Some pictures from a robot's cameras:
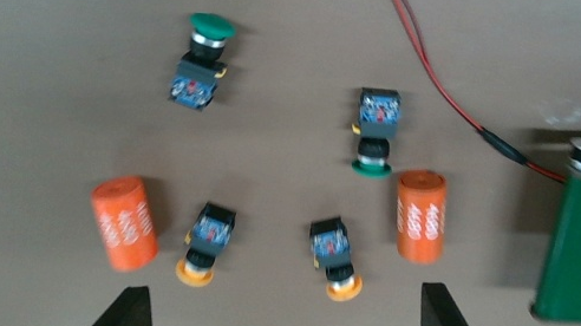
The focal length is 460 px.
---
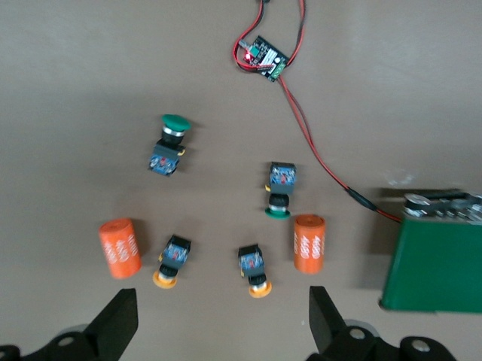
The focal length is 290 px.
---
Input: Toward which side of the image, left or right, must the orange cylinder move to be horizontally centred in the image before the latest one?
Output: right
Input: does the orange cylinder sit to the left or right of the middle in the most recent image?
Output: left
